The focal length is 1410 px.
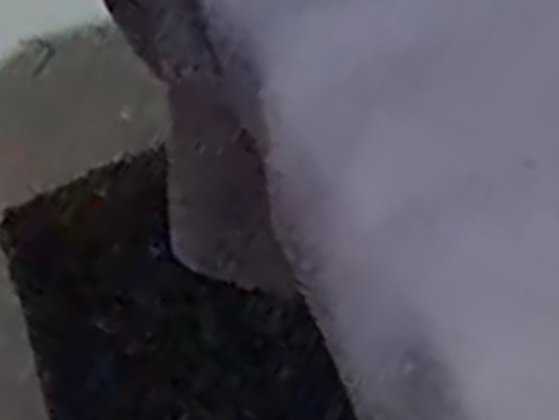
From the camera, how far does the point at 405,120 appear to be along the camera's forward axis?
387mm

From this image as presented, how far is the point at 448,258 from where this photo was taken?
1.225 ft

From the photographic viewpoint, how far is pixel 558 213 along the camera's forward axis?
0.378 metres

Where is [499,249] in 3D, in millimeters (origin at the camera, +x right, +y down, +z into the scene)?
(59, 10, 375)

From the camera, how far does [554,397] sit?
1.185 ft

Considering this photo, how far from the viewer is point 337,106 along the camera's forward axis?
390 millimetres

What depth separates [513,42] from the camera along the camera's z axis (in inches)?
15.63

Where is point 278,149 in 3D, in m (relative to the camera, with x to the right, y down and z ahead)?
(0.000, -0.017, 0.392)

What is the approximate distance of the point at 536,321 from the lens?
1.207 ft

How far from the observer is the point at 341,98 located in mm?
390

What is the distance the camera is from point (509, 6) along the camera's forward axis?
1.317 feet
